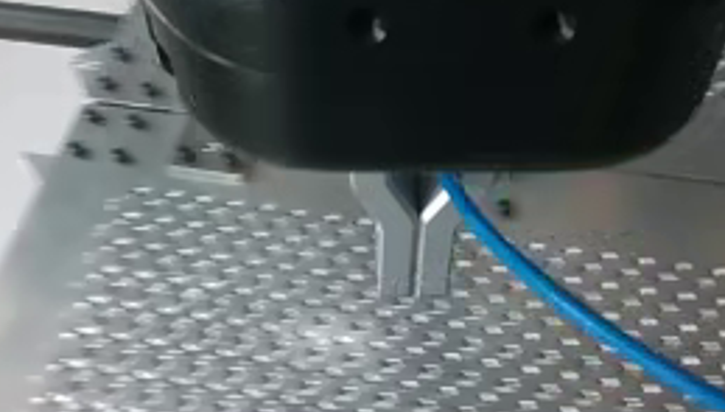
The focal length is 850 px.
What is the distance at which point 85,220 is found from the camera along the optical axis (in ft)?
1.673

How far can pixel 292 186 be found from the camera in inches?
20.54

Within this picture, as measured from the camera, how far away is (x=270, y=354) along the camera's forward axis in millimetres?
450

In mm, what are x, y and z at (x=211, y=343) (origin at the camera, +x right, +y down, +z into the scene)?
(-82, 74, 456)

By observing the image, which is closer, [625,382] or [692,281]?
[625,382]

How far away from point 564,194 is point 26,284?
0.318m

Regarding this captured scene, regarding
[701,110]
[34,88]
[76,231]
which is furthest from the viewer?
[34,88]

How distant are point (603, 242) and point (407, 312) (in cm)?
12.2

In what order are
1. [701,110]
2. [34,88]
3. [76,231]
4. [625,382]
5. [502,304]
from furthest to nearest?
1. [34,88]
2. [701,110]
3. [76,231]
4. [502,304]
5. [625,382]

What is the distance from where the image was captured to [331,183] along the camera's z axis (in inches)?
20.56

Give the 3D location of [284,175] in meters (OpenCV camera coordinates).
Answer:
(-0.049, -0.019, 0.528)

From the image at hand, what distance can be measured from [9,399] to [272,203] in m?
0.181

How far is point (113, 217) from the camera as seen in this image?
1.674 feet

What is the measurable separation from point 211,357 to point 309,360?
0.053m

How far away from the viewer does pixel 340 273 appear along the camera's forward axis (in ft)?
1.577

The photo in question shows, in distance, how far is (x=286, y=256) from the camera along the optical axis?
489 millimetres

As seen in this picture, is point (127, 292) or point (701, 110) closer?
point (127, 292)

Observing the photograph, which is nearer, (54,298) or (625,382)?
(625,382)

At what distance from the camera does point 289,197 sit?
516mm

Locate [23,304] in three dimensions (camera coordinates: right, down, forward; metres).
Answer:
(-0.190, 0.055, 0.475)

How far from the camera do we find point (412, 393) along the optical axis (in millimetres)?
433

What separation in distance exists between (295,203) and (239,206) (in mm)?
34

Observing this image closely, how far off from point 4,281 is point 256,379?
0.533 ft
